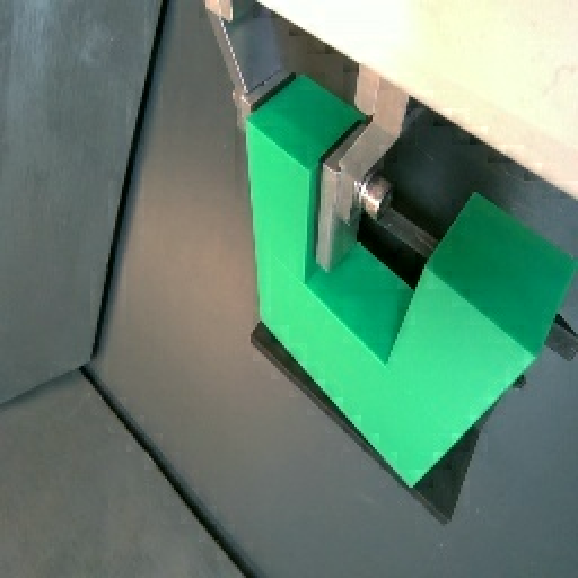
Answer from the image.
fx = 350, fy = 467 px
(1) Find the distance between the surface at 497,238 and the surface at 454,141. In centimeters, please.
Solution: 9.2 centimeters
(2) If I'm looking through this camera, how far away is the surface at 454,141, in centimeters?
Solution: 17.5 centimeters
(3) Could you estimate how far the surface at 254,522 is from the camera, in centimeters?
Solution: 26.6 centimeters
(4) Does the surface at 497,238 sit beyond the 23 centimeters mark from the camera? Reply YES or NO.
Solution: NO
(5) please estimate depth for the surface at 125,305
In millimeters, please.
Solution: 299 millimeters
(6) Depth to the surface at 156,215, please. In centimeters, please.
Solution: 27.0 centimeters
